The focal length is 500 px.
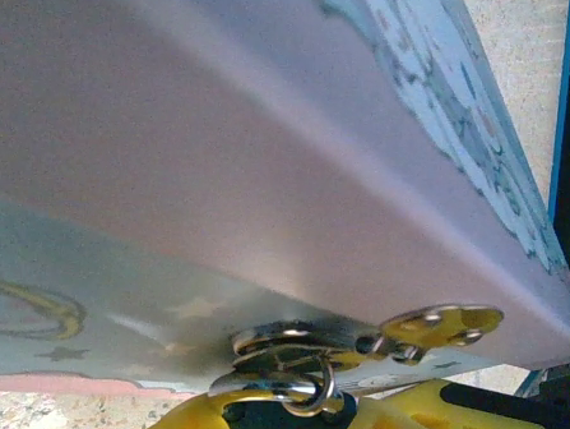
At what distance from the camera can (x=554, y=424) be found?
12.0 centimetres

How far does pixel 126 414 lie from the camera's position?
0.167 meters

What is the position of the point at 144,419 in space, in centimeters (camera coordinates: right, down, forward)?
(-5.0, 7.3, 17.2)

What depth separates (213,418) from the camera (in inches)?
3.17

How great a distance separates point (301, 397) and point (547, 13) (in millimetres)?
506

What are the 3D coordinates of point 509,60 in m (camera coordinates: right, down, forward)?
(0.181, -0.124, 0.408)

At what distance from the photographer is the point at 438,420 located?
0.395ft

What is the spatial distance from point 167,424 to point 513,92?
0.427m

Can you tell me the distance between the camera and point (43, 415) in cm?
14.5

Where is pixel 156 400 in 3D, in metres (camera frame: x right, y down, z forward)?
(-0.047, 0.067, 0.176)

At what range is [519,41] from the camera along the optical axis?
421mm

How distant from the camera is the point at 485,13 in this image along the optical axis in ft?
1.175

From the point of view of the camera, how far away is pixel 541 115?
49.4 centimetres

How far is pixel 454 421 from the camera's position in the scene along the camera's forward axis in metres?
0.120
